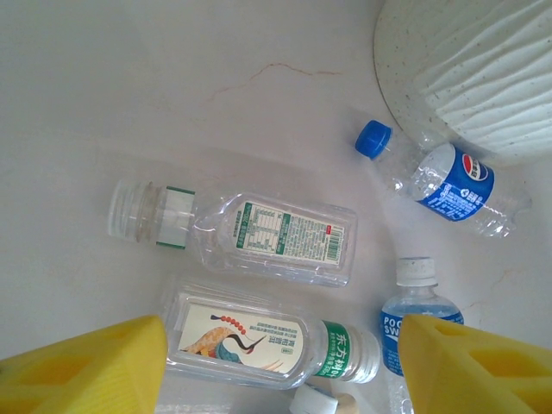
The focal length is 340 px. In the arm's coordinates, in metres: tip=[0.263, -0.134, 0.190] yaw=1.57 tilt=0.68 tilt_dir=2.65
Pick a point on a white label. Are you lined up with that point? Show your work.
White label: pixel (250, 340)
Going straight down, the gripper lands at: (213, 291)
Gap right in the image ≈ 0.022 m
Gap up in the image ≈ -0.030 m
Image right, in the arm's axes = (cos(yaw), sin(yaw)) = (cos(1.57), sin(1.57)) = (0.001, 1.000)
Image up, in the arm's axes = (-sin(yaw), cos(yaw)) = (-1.000, 0.001)
Move = gap right × image right + gap up × image up = 0.022 × (0.001, 1.000) + (-0.030) × (-1.000, 0.001) = (0.030, 0.022) m
New position = tip + move = (0.263, -0.134) + (0.030, 0.022) = (0.293, -0.112) m
Distance to move = √(0.030² + 0.022²) = 0.037 m
Lined up (within 0.02 m)? 0.037 ≥ 0.02, so no
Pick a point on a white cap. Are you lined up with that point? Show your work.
White cap: pixel (415, 271)
Going straight down, the gripper lands at: (213, 291)
Gap right in the image ≈ 0.160 m
Gap up in the image ≈ 0.006 m
Image right, in the arm's axes = (cos(yaw), sin(yaw)) = (cos(1.57), sin(1.57)) = (0.001, 1.000)
Image up, in the arm's axes = (-sin(yaw), cos(yaw)) = (-1.000, 0.001)
Move = gap right × image right + gap up × image up = 0.160 × (0.001, 1.000) + 0.006 × (-1.000, 0.001) = (-0.006, 0.160) m
New position = tip + move = (0.263, -0.134) + (-0.006, 0.160) = (0.257, 0.026) m
Distance to move = √((-0.006)² + 0.160²) = 0.160 m
Lined up (within 0.02 m)? 0.160 ≥ 0.02, so no
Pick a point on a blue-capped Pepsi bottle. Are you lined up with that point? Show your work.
Blue-capped Pepsi bottle: pixel (461, 189)
Going straight down, the gripper lands at: (213, 291)
Gap right in the image ≈ 0.198 m
Gap up in the image ≈ 0.071 m
Image right, in the arm's axes = (cos(yaw), sin(yaw)) = (cos(1.57), sin(1.57)) = (0.001, 1.000)
Image up, in the arm's axes = (-sin(yaw), cos(yaw)) = (-1.000, 0.001)
Move = gap right × image right + gap up × image up = 0.198 × (0.001, 1.000) + 0.071 × (-1.000, 0.001) = (-0.071, 0.198) m
New position = tip + move = (0.263, -0.134) + (-0.071, 0.198) = (0.192, 0.064) m
Distance to move = √((-0.071)² + 0.198²) = 0.210 m
Lined up (within 0.02 m)? 0.210 ≥ 0.02, so no
